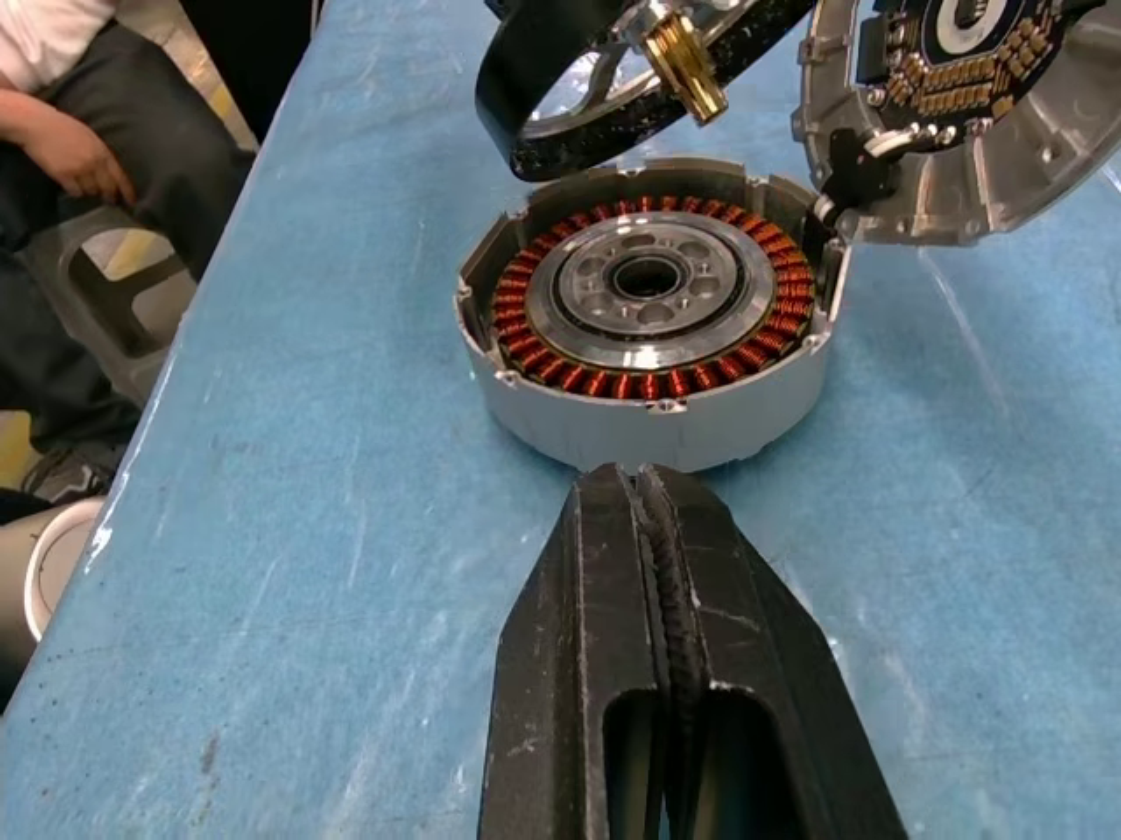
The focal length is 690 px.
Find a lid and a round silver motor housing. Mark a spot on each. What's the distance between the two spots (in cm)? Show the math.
Lid: pixel (951, 118), depth ~ 13.4 cm
Round silver motor housing: pixel (713, 427), depth ~ 14.6 cm
Gap across the image ~ 7.6 cm
Depth gap = 14.6 - 13.4 = 1.2 cm
Total distance = sqrt(gap across the image**2 + depth gap**2) = sqrt(7.6**2 + 1.2**2) = 7.7 cm
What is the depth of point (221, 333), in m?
0.241
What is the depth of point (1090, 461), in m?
0.152
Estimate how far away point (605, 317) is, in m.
0.162
